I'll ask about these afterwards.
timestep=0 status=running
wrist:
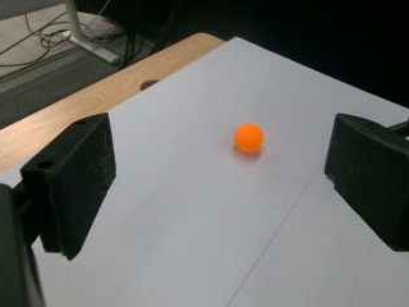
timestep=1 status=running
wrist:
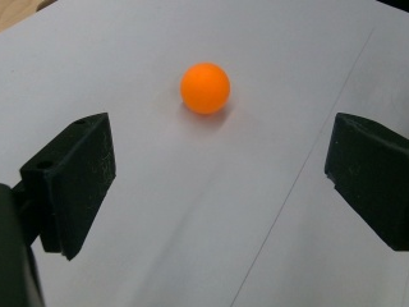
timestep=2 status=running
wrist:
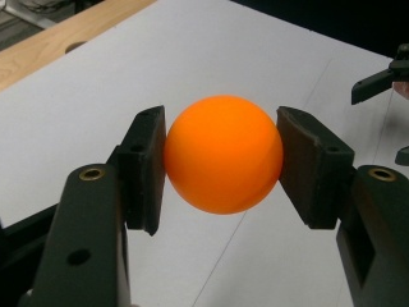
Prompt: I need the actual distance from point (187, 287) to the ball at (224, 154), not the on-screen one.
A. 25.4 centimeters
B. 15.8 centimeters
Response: B

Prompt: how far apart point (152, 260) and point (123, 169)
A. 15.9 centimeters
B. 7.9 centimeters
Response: A

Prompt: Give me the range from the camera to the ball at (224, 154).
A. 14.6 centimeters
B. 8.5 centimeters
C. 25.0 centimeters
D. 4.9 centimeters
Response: B

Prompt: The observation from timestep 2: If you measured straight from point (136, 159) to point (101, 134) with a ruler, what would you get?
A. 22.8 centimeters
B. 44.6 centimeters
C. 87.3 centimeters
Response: A

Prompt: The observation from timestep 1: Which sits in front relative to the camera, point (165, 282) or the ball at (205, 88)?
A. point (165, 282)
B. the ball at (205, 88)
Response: A

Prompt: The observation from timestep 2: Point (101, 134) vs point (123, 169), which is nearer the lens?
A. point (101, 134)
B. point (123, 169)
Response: B

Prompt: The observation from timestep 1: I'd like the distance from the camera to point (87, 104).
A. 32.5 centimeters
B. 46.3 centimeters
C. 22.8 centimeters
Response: C

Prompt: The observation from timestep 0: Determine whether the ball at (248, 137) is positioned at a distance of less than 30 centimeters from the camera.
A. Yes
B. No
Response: B

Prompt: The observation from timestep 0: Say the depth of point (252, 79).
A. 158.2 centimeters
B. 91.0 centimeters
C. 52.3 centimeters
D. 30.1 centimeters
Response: C

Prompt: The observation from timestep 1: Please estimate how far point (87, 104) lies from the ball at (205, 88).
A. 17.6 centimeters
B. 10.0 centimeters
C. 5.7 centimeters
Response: B

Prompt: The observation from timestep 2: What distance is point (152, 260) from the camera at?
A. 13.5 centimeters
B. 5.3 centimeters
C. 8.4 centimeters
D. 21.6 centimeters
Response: D

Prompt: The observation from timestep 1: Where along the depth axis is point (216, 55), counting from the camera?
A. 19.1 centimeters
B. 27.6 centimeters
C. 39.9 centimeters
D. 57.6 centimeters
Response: B

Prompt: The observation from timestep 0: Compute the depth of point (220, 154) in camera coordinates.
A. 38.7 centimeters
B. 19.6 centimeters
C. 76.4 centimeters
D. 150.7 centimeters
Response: A

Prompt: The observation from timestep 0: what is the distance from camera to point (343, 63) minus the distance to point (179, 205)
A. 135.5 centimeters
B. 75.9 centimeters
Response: B

